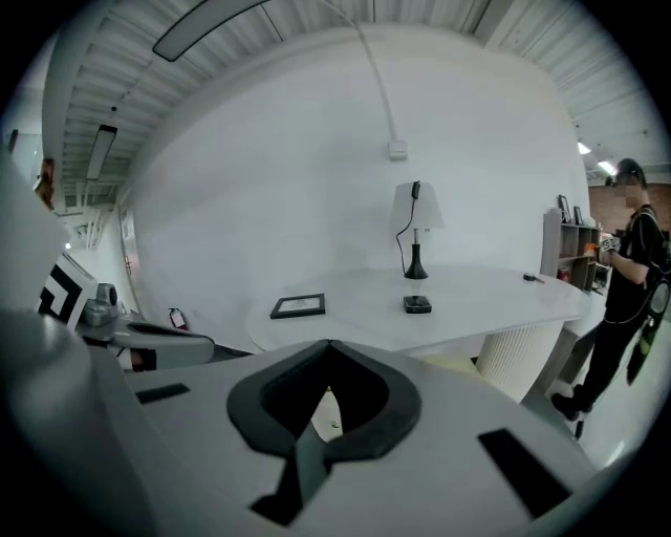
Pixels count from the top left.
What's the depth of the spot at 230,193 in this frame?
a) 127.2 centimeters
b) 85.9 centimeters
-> b
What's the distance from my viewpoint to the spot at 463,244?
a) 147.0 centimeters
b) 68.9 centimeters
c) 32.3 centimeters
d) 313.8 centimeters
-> b
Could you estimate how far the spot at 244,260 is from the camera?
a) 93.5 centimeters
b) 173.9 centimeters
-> a
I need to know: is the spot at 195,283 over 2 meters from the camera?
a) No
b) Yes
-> a
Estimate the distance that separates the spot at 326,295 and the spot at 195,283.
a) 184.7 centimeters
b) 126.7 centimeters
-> b
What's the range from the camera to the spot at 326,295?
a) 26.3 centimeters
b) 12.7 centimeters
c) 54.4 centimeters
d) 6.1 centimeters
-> c
